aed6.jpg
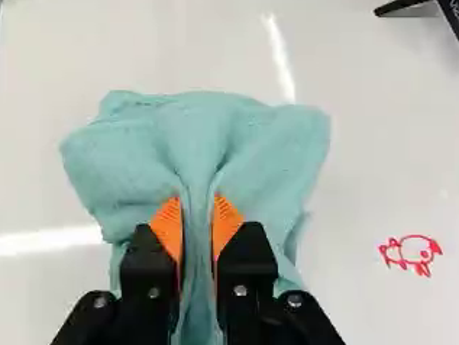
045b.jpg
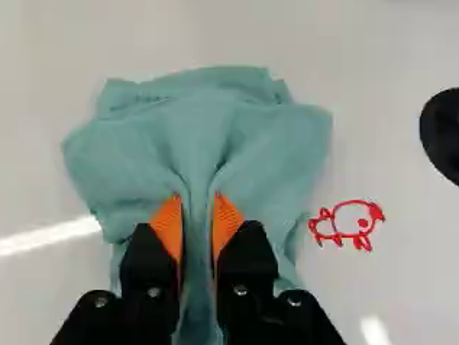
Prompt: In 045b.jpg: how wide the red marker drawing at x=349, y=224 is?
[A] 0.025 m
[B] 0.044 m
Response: B

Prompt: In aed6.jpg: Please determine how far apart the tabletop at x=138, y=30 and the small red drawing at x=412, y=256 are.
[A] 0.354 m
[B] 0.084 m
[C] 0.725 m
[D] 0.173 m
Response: A

